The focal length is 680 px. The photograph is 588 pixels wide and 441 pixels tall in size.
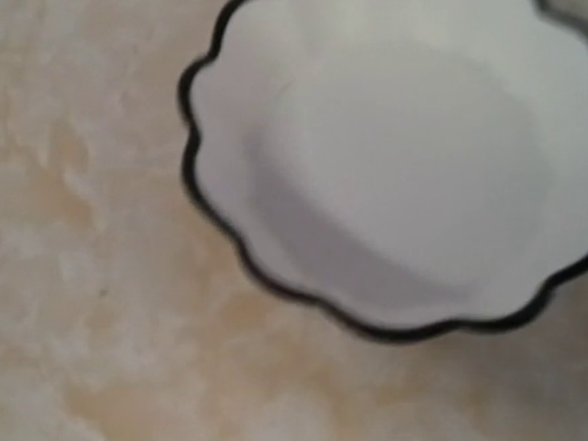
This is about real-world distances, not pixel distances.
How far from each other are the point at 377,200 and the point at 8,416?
148 millimetres

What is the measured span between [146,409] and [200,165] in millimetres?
83

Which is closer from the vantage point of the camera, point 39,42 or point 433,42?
point 433,42

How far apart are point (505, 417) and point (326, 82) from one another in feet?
0.440

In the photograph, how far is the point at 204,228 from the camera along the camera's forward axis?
0.796ft

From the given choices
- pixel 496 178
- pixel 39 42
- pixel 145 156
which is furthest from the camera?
pixel 39 42

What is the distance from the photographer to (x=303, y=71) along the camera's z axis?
25.2 centimetres

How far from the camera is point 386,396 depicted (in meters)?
0.218

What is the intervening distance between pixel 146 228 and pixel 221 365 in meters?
0.058

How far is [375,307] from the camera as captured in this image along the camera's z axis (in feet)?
0.726

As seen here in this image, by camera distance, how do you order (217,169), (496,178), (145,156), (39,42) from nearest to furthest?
(217,169) → (496,178) → (145,156) → (39,42)

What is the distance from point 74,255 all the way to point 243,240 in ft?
0.264

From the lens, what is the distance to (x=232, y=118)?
0.743 ft

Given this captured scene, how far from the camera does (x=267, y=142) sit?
24.2 centimetres

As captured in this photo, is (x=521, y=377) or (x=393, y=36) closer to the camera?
(x=521, y=377)

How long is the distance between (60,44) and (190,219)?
10.3cm

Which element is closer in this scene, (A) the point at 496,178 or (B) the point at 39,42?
(A) the point at 496,178

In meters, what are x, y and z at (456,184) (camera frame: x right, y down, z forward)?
(0.056, -0.013, 0.235)

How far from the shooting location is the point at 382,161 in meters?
0.241

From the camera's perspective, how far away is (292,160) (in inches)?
9.54

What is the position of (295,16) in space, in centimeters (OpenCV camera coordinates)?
(0.1, -7.3, 23.9)

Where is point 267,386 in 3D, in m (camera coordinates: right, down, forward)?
(-0.009, 0.054, 0.220)

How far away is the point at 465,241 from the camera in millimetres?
226
